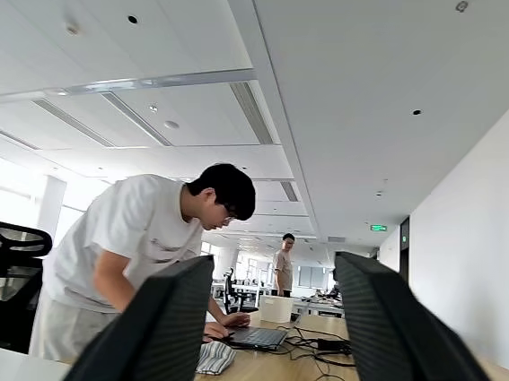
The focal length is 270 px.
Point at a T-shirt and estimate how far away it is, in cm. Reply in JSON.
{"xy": [135, 221], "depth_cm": 82.6}
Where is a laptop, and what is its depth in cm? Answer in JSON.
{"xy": [250, 338], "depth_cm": 82.7}
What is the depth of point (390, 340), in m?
0.06
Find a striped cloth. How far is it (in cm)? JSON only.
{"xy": [216, 356], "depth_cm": 63.2}
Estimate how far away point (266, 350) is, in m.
0.74
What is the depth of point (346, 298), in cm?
8.9
